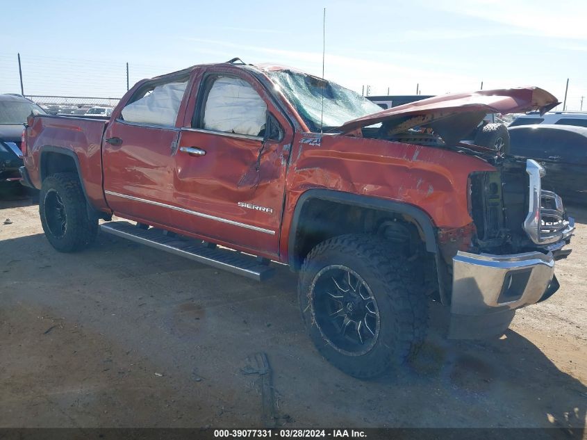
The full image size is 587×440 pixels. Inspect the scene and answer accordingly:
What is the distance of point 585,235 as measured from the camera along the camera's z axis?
7027mm

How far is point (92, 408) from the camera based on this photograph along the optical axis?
9.15 ft

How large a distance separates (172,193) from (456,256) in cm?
254

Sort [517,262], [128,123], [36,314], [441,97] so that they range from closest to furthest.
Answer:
[517,262] < [441,97] < [36,314] < [128,123]

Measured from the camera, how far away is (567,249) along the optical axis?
349cm

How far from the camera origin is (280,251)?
361 cm

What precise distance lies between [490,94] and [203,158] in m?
2.21

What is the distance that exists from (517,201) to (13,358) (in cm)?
358

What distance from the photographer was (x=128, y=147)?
15.1ft

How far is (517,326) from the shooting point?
4121mm

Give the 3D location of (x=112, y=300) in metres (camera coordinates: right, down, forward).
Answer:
(-1.63, 0.73, 4.32)

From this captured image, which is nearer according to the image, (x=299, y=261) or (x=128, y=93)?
(x=299, y=261)

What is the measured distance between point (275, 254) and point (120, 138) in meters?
2.15

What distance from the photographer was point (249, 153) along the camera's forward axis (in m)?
3.68

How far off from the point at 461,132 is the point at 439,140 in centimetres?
32

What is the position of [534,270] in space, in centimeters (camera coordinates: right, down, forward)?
(148, 31, 294)

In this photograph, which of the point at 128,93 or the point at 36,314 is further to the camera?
the point at 128,93

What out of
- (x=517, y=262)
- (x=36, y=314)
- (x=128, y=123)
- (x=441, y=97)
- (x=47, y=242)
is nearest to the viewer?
(x=517, y=262)

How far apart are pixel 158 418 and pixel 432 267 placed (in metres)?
2.01

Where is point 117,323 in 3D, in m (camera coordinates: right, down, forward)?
(-1.42, 0.84, 3.88)

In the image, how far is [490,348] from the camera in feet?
12.2

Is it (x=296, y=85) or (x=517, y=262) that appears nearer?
(x=517, y=262)

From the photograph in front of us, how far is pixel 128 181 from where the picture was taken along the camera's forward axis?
467 centimetres
